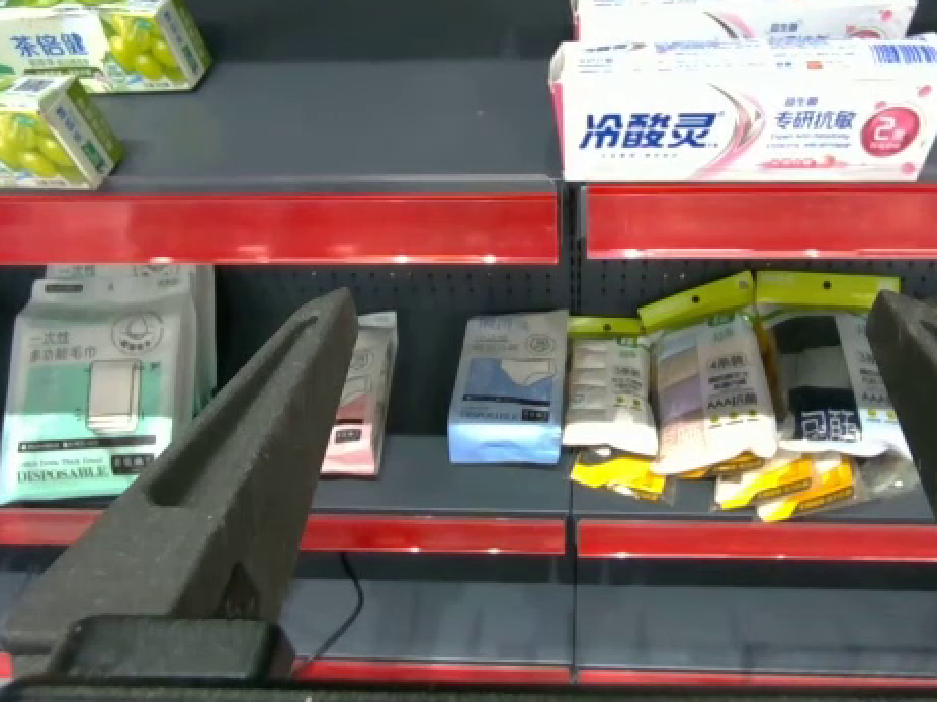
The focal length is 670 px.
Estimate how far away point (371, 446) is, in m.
0.699
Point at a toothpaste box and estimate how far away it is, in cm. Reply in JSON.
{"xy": [743, 108], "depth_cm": 31.9}
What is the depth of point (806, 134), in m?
0.330
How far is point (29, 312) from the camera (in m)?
0.729
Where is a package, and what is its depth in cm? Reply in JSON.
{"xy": [504, 411], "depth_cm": 71.1}
